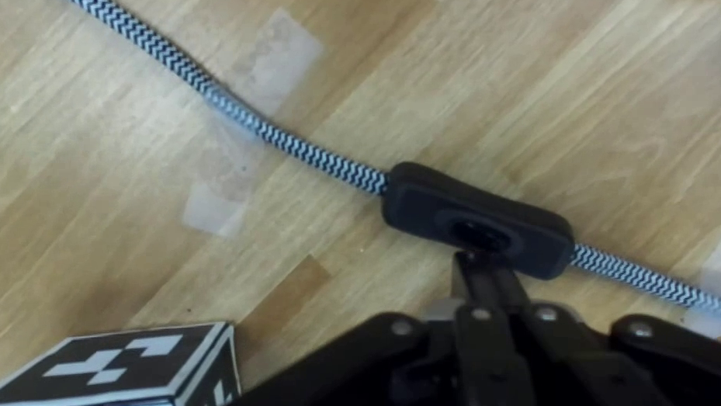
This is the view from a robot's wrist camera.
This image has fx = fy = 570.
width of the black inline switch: 1.8 centimeters
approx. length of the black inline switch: 5.7 centimeters
